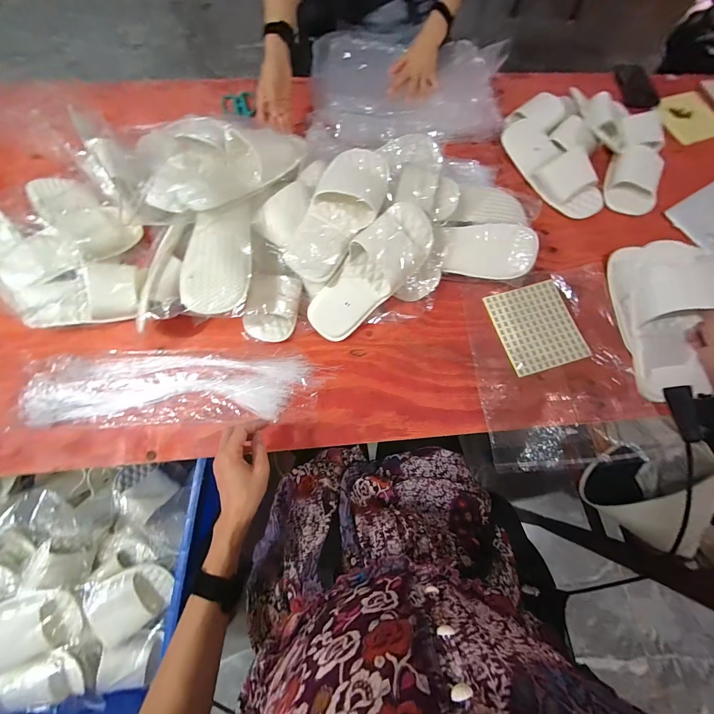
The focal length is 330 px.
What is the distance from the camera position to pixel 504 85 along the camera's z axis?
919mm

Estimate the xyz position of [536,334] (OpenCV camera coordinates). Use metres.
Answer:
(0.352, -0.043, 0.644)

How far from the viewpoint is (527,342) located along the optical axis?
25.16 inches

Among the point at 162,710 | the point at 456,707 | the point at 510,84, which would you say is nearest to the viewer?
the point at 456,707

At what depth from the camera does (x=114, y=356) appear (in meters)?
0.573

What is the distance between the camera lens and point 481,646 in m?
0.225

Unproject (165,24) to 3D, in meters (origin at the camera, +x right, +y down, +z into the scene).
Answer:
(-1.016, -1.767, 1.742)

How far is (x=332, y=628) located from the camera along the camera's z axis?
0.826 ft

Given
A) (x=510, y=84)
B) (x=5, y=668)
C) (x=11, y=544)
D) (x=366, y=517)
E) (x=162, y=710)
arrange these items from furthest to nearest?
(x=510, y=84), (x=11, y=544), (x=5, y=668), (x=366, y=517), (x=162, y=710)

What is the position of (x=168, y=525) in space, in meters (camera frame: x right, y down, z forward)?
(-0.398, 0.355, 0.691)

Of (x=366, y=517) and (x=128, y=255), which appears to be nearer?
(x=366, y=517)

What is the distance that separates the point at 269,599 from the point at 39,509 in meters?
0.539

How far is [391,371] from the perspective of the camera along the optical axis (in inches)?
23.83

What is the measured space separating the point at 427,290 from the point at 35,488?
938mm

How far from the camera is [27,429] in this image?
538 millimetres

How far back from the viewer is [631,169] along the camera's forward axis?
76.4cm

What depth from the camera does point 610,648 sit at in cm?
91.8

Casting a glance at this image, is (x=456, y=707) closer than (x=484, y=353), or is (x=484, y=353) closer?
(x=456, y=707)

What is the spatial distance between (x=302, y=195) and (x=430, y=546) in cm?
59.7

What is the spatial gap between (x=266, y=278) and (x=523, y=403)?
0.514 metres

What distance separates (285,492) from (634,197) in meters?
0.985

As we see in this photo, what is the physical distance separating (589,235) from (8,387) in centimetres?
115.7

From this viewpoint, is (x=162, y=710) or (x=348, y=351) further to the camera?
(x=348, y=351)
